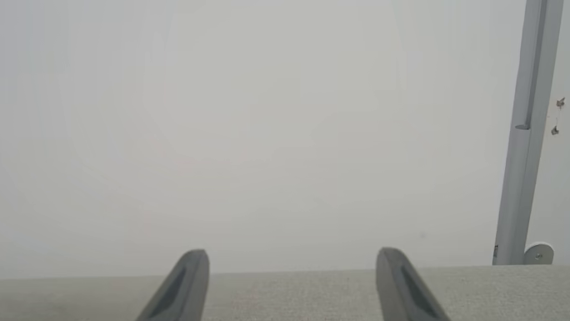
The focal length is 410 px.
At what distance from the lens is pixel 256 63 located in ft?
1.735

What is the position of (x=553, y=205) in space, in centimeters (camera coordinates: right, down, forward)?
(40.9, 6.9, 62.1)

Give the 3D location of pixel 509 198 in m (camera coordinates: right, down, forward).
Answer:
(0.331, 0.057, 0.605)

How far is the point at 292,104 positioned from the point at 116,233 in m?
0.334

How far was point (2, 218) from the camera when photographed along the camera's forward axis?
0.627 metres

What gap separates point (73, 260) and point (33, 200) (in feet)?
0.366

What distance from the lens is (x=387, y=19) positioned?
1.650 feet

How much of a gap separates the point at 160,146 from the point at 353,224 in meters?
0.294

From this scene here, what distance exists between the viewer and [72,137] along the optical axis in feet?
1.882

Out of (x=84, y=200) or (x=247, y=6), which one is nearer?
(x=247, y=6)

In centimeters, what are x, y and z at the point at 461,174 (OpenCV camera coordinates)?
(23.9, 2.0, 55.9)

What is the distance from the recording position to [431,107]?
1.748 ft

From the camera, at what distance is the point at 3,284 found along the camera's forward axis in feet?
1.612

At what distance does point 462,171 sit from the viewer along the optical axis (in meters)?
0.557

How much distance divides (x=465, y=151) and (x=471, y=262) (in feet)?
0.573

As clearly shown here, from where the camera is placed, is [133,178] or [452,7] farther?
[133,178]

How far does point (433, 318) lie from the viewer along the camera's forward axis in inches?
3.06

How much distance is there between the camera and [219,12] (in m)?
0.512

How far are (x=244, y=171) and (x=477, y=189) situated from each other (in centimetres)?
32.1

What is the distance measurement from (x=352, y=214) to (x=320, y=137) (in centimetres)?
12.3
